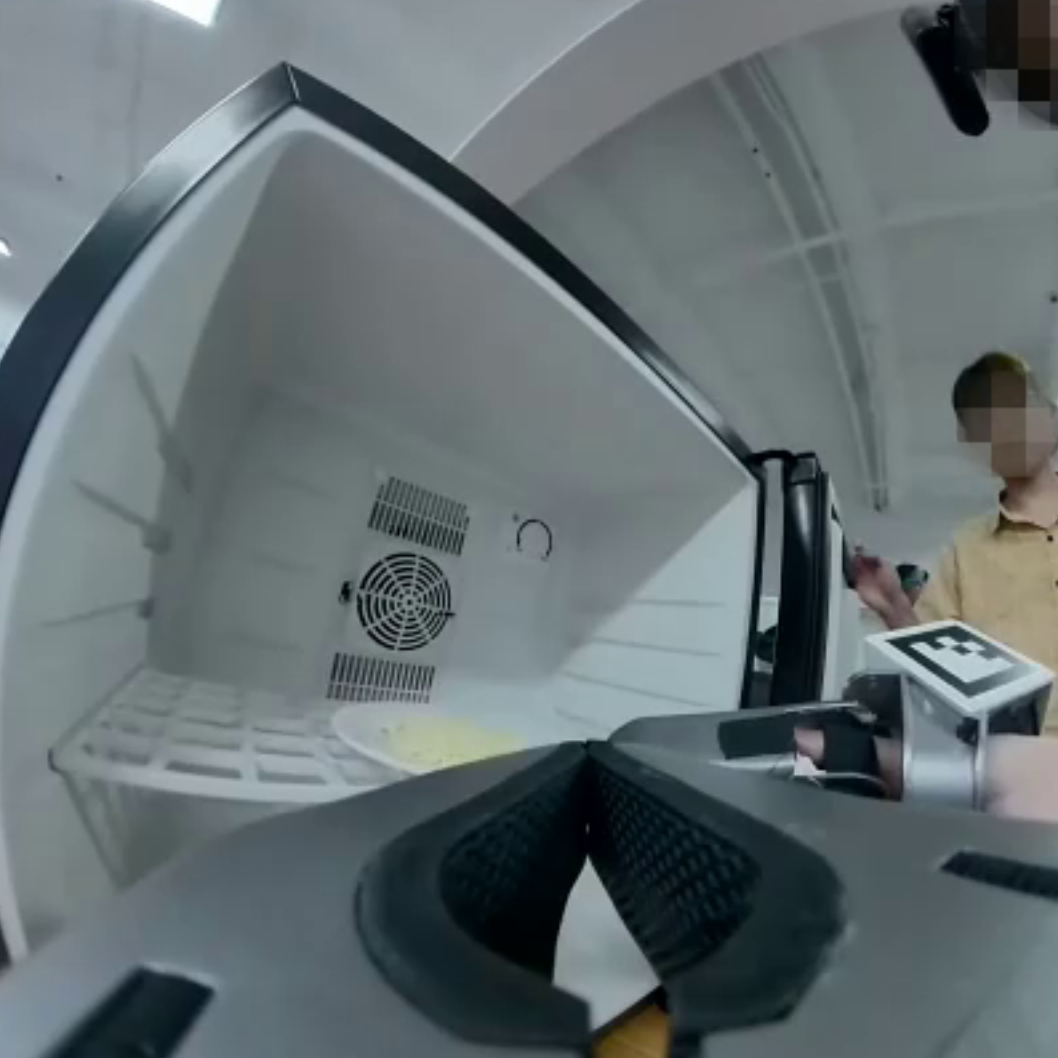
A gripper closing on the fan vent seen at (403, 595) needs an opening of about 79 millimetres.
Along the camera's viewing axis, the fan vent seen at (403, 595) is 309 millimetres out.
